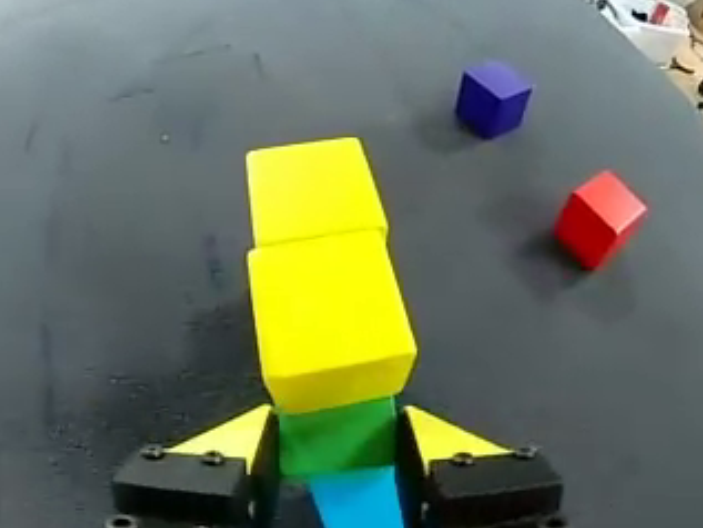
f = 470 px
| foreground pick, pixel (x=398, y=376) vs the blue cube at pixel (x=364, y=515) | pixel (x=398, y=376) |
| distance pixel (x=398, y=376) to the end green cube at pixel (x=338, y=440) (cm) | 2.5 |
| real distance the blue cube at pixel (x=364, y=515) to pixel (x=440, y=504) (cm) | 6.0 |
| the end green cube at pixel (x=338, y=440) camera distance (cm) | 10.6 |
| pixel (x=60, y=163) distance from lens (cm) | 23.5 |
